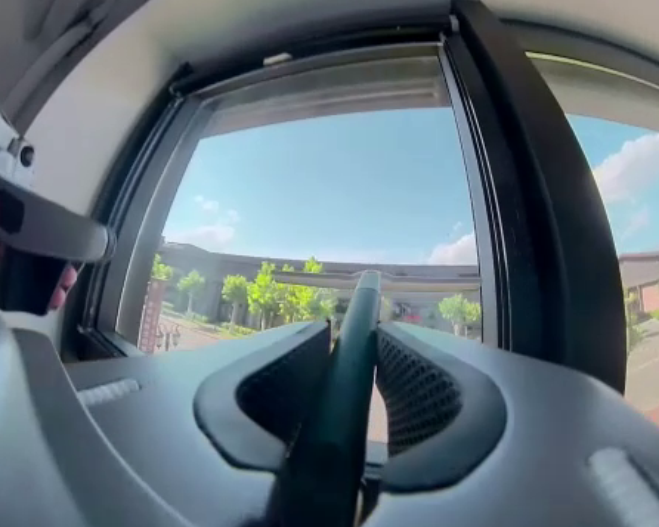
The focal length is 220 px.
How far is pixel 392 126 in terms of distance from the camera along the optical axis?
0.388m

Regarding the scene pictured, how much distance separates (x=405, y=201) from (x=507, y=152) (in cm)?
17.8

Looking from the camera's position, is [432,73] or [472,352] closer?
[472,352]

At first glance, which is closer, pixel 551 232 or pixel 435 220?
pixel 551 232

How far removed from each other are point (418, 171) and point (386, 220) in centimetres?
10.8

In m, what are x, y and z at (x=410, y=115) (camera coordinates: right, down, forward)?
(0.164, -0.302, 0.377)

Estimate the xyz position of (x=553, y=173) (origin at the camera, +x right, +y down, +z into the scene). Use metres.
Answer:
(0.234, -0.083, 0.153)

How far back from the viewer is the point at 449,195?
0.317m

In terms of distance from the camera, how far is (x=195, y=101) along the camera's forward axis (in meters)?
0.575

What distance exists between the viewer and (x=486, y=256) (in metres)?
0.232

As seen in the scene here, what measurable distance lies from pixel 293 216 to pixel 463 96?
1.232 ft

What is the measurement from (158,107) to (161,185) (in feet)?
0.830

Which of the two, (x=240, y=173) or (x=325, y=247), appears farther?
(x=240, y=173)

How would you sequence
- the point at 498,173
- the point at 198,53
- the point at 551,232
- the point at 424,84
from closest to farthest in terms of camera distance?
the point at 551,232 < the point at 498,173 < the point at 424,84 < the point at 198,53

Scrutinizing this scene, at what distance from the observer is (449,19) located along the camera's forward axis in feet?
0.798

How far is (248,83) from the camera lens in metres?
0.528

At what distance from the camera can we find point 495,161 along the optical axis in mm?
202

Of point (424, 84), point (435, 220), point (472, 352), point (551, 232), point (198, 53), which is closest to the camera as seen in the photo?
point (472, 352)

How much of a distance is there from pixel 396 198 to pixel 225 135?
22.28 inches

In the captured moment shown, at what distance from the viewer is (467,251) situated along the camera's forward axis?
0.959 feet

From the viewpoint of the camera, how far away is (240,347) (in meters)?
0.078

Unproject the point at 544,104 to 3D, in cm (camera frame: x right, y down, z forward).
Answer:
(27.6, -19.2, 16.1)

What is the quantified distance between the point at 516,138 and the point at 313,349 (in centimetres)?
30.2
